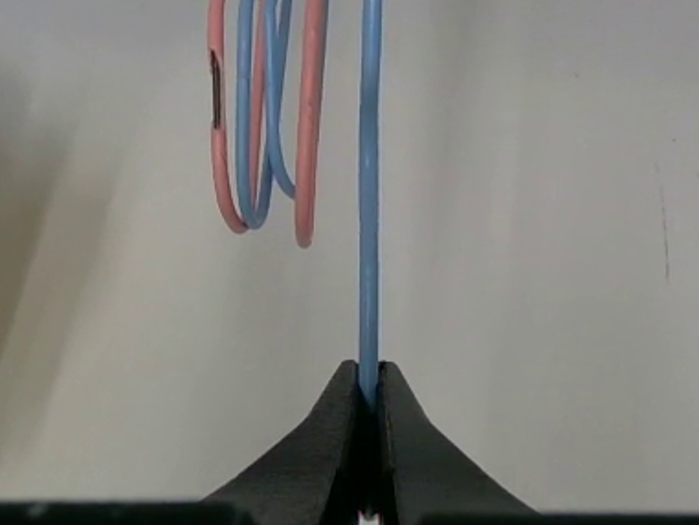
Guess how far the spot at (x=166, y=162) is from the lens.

56.6 cm

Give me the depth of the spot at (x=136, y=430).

48.1 cm

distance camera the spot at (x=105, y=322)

51.6 cm

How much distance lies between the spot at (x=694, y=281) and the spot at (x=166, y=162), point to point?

39.6 cm

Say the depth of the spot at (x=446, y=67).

57.0 cm

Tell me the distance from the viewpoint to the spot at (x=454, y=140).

54.0 cm

